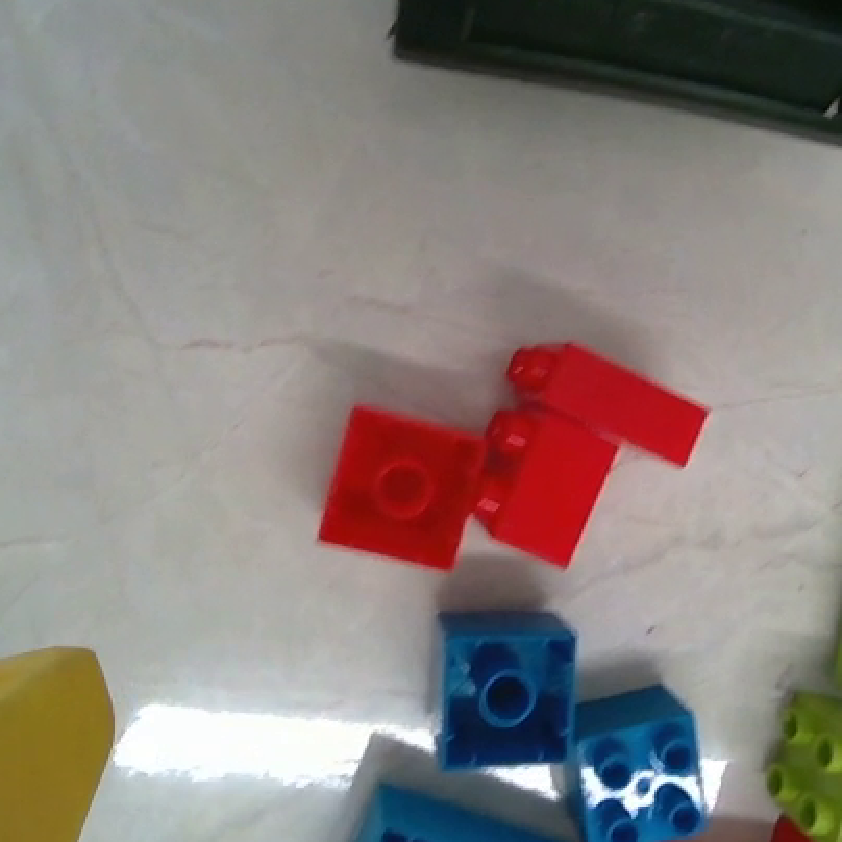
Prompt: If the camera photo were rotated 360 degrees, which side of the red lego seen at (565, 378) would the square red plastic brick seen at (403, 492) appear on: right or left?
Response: left

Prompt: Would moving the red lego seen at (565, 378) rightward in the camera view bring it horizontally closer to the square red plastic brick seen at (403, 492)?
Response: no

